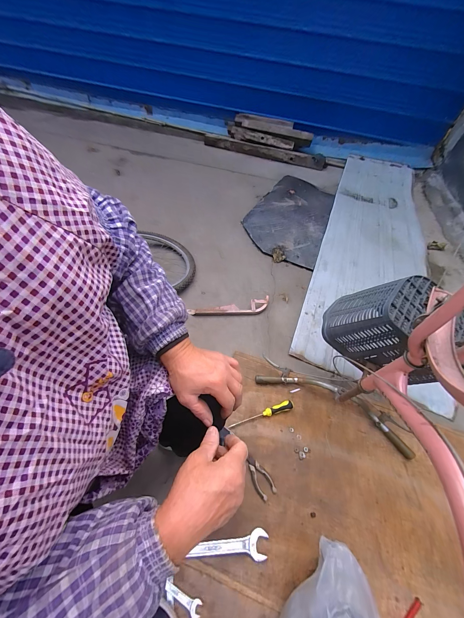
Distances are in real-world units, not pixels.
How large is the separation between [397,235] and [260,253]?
3.626 ft

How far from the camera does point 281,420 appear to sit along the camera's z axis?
82.1 centimetres

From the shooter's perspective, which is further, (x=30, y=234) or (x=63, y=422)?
(x=63, y=422)

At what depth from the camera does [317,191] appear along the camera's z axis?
198.6cm

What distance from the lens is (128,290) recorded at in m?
0.35

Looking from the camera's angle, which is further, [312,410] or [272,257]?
[272,257]

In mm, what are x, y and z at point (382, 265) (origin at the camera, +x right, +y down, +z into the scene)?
(908, -259, 1414)

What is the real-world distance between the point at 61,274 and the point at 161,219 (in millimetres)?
1575

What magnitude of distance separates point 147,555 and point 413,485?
889 mm

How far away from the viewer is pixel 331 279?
51.91 inches

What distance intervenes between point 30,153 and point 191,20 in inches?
5.69

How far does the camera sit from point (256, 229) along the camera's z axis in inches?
60.21

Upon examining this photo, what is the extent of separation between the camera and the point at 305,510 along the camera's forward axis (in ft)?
2.21

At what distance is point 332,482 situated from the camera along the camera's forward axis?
0.73 meters

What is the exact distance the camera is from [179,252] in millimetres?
1298

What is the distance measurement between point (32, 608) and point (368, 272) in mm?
1576

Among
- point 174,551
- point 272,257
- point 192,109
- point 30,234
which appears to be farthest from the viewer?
point 192,109

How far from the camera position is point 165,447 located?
73.8 centimetres

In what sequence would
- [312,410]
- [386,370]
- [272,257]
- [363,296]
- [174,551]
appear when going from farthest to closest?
1. [272,257]
2. [312,410]
3. [363,296]
4. [386,370]
5. [174,551]

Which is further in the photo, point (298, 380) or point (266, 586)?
point (298, 380)

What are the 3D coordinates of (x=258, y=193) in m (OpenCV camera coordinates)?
(0.206, -0.911, 1.850)

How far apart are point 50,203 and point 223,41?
0.18 m

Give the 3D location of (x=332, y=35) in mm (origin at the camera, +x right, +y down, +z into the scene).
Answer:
(747, -2030, 1744)
